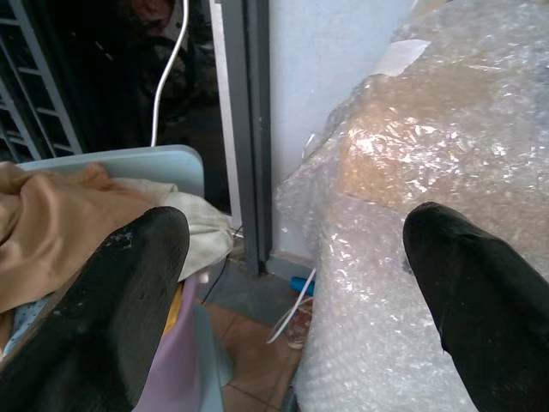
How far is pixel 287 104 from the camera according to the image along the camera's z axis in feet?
2.56

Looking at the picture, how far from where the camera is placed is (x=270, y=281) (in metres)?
0.97

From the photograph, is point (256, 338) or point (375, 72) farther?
point (256, 338)

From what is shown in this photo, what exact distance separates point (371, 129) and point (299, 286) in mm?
794

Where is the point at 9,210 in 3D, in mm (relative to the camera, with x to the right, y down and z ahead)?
(-224, 5, 289)

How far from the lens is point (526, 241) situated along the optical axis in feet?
0.53

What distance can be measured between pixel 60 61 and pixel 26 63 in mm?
73

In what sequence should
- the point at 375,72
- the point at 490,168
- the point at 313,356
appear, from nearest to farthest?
the point at 490,168 < the point at 375,72 < the point at 313,356

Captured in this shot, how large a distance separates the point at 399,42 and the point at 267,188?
685 millimetres

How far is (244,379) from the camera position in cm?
84.8

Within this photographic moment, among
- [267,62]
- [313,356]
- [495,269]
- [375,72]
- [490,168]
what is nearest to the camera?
[495,269]

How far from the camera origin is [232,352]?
34.62 inches

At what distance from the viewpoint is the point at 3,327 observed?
0.926 ft

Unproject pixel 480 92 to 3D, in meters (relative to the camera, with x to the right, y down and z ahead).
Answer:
(0.100, -0.055, 0.170)

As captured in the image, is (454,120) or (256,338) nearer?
(454,120)

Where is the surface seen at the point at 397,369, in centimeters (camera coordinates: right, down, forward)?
(7.9, 10.8, 22.9)

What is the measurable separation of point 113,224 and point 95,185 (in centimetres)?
15.7

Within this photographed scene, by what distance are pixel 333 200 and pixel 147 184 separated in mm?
320

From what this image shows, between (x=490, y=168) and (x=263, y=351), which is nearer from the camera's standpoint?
(x=490, y=168)

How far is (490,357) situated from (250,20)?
28.80 inches

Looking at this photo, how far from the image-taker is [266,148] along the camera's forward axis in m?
0.84

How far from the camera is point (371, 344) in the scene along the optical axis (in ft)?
0.77

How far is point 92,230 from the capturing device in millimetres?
322
